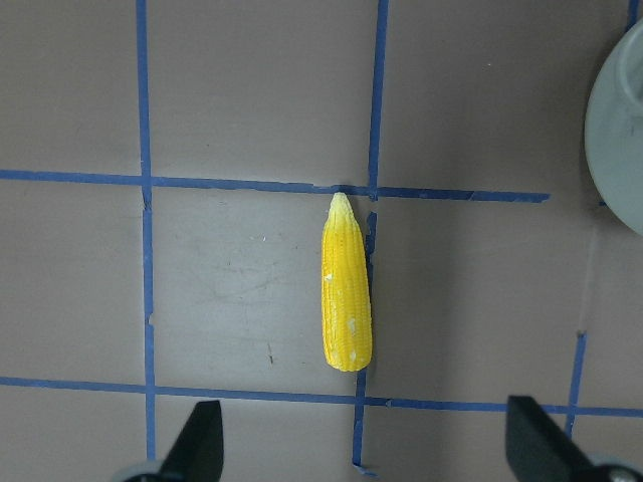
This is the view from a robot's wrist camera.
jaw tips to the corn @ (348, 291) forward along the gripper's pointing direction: 30 centimeters
